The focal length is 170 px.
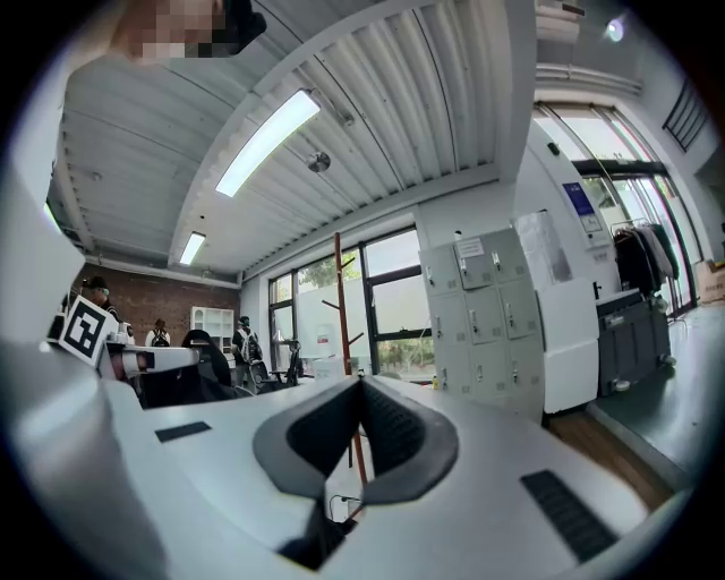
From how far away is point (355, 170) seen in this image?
1774mm

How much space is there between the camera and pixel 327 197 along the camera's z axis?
213.5cm

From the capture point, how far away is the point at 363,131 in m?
1.301

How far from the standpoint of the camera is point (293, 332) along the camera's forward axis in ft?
10.763

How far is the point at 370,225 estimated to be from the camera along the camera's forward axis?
2428 mm

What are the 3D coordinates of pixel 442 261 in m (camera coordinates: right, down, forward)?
(0.700, -0.254, 1.432)

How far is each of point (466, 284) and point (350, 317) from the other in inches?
72.24

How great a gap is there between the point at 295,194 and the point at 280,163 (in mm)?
496

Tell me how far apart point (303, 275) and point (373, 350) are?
6.818 feet

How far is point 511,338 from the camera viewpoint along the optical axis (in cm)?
106.9

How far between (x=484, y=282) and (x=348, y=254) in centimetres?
218.3

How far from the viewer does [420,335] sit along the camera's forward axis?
6.954 feet

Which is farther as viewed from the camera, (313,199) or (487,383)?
(313,199)

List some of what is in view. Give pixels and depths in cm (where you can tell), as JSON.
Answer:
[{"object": "long ceiling light", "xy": [262, 141]}, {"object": "reddish-brown wooden coat rack", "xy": [341, 299], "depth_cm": 81.7}, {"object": "big window", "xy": [390, 313]}]

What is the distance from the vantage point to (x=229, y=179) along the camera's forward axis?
1.144 meters

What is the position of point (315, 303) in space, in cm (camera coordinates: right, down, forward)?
(-91.1, 25.4, 312.7)

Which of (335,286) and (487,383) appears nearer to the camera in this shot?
(487,383)

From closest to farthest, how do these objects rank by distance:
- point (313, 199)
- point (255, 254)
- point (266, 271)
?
1. point (313, 199)
2. point (255, 254)
3. point (266, 271)
